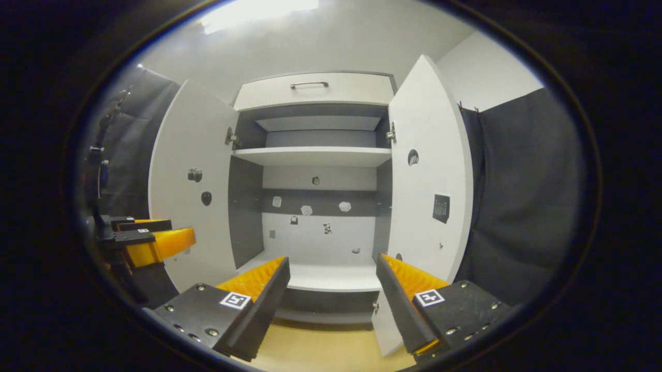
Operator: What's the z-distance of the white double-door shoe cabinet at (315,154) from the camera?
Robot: Around 43.1 cm.
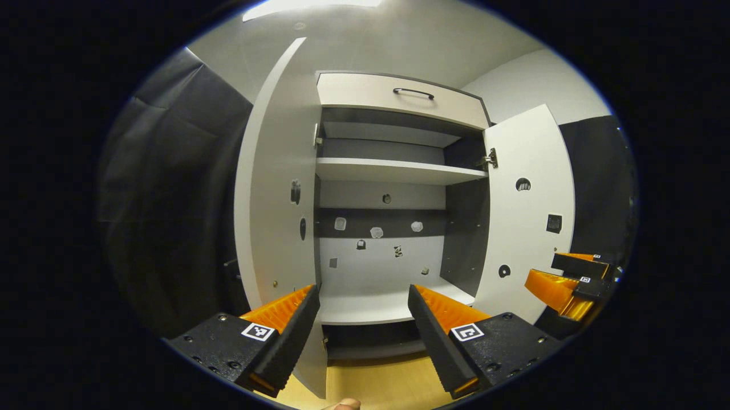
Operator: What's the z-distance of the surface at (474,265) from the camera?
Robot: Around 48.9 cm.
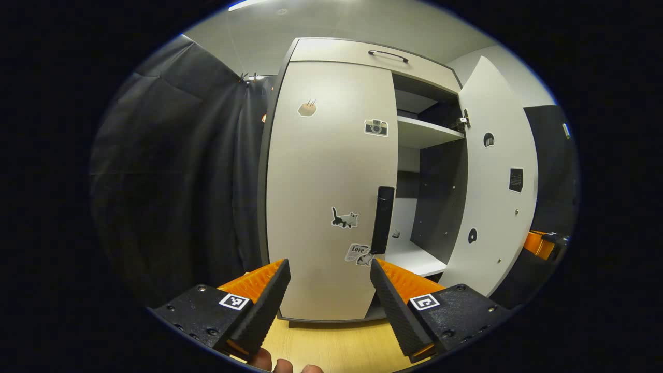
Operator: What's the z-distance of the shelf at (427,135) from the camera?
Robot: Around 41.5 cm.
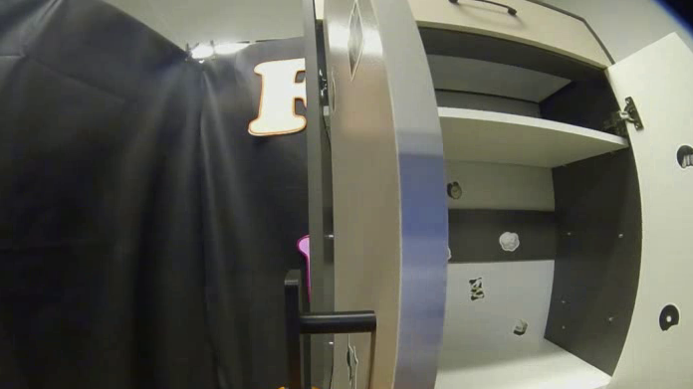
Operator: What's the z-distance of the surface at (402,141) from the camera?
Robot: Around 10.0 cm.
